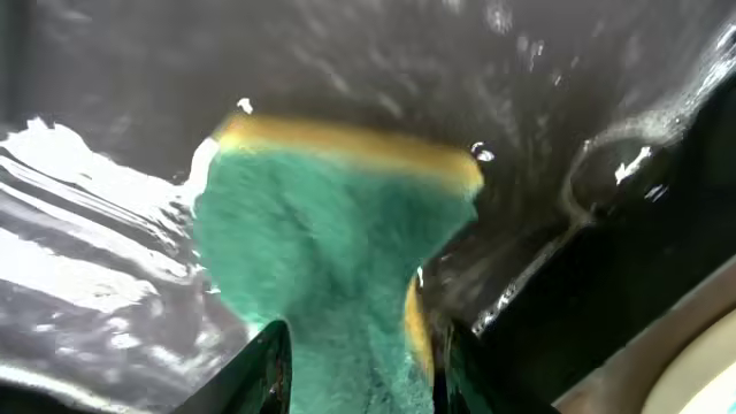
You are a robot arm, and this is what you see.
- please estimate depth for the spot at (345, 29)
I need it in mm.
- I'd say 94 mm.
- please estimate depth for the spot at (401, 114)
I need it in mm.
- Approximately 103 mm.
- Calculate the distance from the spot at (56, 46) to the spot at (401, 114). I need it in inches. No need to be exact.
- Around 4 in, point to point.
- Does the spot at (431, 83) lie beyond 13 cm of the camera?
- nope
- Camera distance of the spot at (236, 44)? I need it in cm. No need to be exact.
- 10 cm.
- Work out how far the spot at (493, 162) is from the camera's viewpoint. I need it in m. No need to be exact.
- Roughly 0.11 m from the viewpoint.
